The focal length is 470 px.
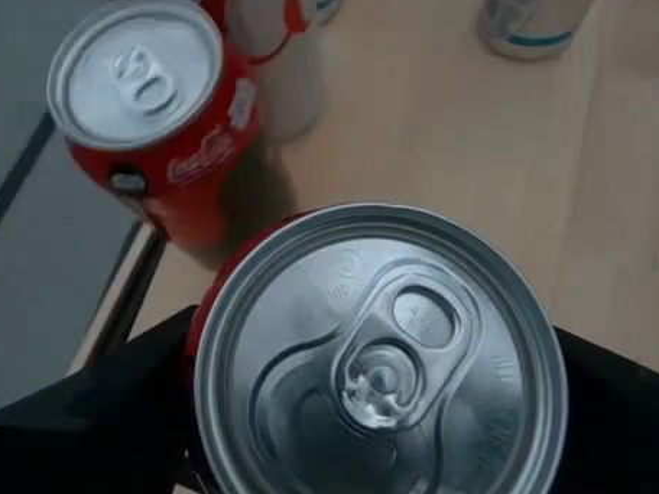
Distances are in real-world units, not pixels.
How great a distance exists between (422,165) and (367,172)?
0.095ft

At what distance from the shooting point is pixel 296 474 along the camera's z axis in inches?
2.50

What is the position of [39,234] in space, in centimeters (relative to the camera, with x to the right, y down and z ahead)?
(-84.2, -3.6, 131.4)

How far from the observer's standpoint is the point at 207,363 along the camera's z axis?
66mm

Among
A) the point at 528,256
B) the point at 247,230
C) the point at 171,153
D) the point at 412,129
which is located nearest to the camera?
the point at 171,153

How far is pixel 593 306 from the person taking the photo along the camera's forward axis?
14.25 inches

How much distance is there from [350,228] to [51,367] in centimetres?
138.3

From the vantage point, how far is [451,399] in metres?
0.066

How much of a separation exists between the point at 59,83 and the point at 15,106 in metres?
1.683

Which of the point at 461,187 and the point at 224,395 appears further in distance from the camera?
the point at 461,187

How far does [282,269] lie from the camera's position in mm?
69

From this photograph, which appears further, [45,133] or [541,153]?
[45,133]

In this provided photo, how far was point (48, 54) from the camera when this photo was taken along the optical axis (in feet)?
5.007

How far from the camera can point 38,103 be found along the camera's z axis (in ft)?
4.802

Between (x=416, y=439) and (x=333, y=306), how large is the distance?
0.070 ft

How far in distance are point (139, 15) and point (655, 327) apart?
391 millimetres

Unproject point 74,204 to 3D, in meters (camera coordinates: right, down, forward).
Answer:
(-0.749, -0.125, 1.334)

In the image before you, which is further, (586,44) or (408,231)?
(586,44)

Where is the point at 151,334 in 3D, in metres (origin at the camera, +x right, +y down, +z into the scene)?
(-0.033, 0.016, 0.085)

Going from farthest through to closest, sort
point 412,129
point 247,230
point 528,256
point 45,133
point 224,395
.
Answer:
point 45,133 → point 412,129 → point 528,256 → point 247,230 → point 224,395

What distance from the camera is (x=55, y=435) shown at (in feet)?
0.163

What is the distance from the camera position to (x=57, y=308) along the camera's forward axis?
48.86 inches

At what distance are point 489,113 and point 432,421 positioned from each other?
8.87 inches
